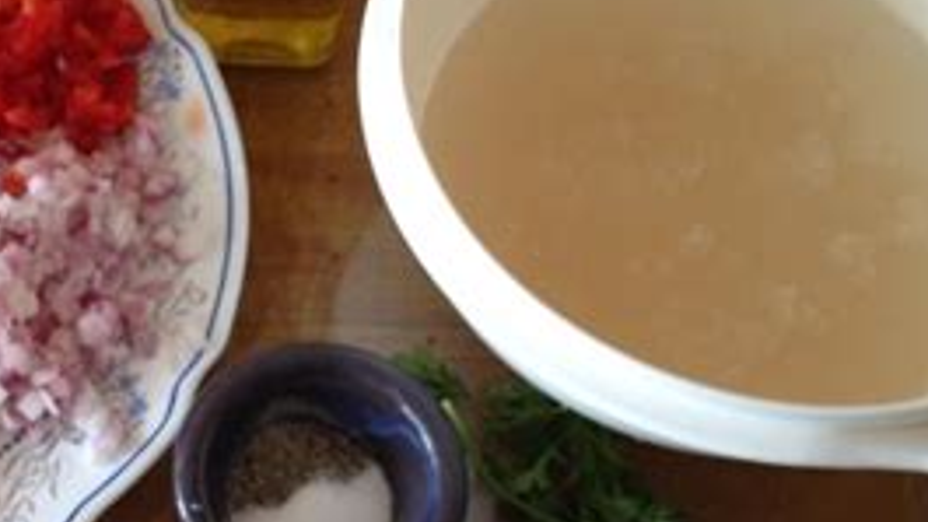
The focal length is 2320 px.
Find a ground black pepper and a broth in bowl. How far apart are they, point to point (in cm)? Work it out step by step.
Ground black pepper: pixel (288, 460), depth ≈ 62.7 cm
Broth in bowl: pixel (730, 169), depth ≈ 63.3 cm
Gap across the image ≈ 14.4 cm
Depth gap = 63.3 - 62.7 = 0.6 cm
Total distance = sqrt(gap across the image^2 + depth gap^2) = sqrt(14.4^2 + 0.6^2) = 14.4 cm
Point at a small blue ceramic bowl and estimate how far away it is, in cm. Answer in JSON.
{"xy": [362, 422], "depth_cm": 62.9}
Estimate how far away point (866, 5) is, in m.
0.65
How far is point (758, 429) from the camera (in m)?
0.56
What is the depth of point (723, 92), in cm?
64.2
